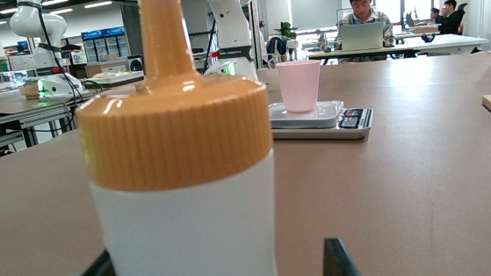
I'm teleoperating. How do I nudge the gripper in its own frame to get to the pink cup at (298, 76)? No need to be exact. right: 9 cm, up: 9 cm, forward: 41 cm
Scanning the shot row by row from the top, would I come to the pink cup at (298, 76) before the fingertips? yes
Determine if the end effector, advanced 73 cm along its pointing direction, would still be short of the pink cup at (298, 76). no
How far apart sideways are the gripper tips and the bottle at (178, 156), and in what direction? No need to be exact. left: 1 cm
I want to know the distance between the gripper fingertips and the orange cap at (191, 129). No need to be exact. around 9 cm
